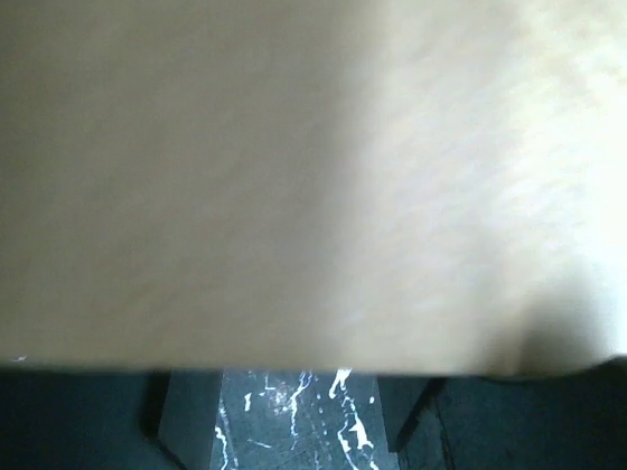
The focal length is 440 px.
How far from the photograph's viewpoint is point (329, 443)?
246 millimetres

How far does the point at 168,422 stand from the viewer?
0.233 ft

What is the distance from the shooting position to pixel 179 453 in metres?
0.077

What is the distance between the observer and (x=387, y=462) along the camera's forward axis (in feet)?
0.891

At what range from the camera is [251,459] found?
21.7 centimetres

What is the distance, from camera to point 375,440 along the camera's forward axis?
267 mm

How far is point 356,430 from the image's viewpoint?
0.850 feet

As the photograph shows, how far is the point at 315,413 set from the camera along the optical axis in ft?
0.795
